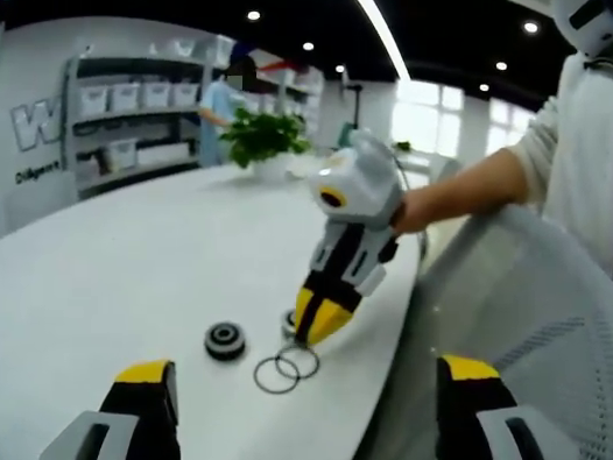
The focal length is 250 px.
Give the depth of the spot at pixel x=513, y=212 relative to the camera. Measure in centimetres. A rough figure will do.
23 cm

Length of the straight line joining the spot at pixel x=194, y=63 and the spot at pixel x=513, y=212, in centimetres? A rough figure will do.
276 cm

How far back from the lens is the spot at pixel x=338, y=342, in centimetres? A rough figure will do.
25 cm

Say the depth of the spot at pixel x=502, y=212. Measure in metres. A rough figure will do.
0.25 m

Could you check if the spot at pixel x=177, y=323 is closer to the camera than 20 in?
yes

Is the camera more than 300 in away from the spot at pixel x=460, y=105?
no

